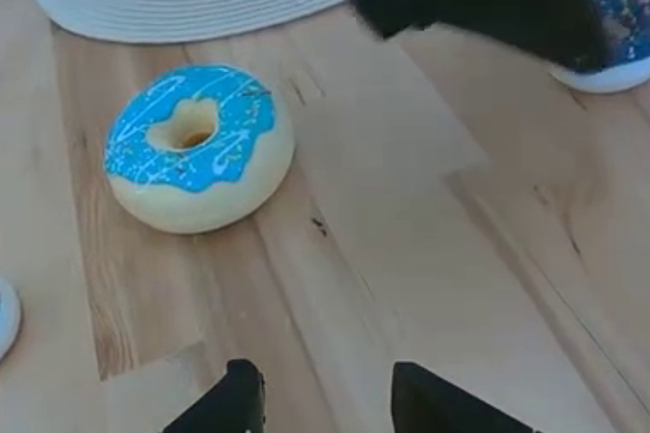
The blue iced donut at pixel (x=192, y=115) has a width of 75 mm.
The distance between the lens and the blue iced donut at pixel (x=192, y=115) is 241 mm.
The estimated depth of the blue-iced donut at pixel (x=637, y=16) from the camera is 219 mm.
